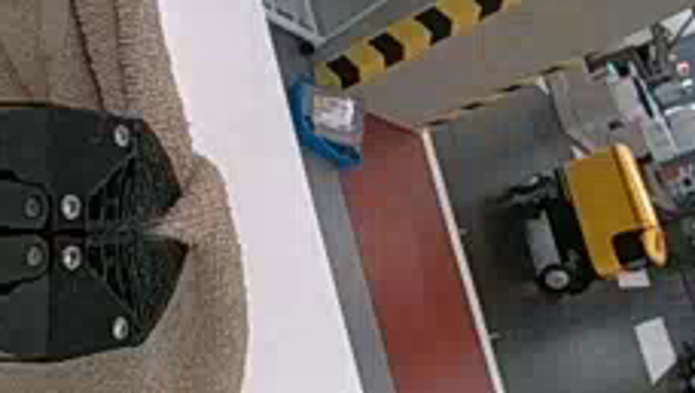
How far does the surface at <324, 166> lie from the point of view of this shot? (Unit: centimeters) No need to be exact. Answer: 232cm.
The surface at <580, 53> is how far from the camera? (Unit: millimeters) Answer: 2628mm.
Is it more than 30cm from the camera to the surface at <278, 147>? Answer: Yes.
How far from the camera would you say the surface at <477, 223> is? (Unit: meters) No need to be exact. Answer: 3.42m.
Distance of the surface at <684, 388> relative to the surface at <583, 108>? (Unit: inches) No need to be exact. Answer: 138in.
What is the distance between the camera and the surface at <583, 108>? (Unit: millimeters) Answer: 6581mm.
